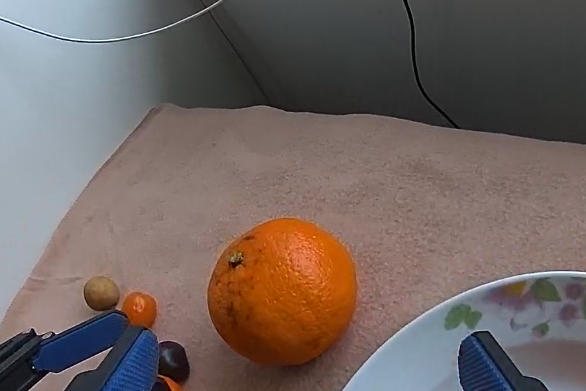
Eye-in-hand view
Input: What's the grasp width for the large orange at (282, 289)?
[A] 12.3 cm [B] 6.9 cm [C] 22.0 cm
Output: [B]
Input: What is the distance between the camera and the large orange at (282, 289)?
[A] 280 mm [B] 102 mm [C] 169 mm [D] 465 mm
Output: [C]
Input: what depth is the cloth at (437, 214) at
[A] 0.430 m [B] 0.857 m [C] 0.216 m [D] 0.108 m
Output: [C]
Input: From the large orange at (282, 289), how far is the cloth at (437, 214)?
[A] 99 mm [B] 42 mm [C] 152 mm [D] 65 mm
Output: [A]
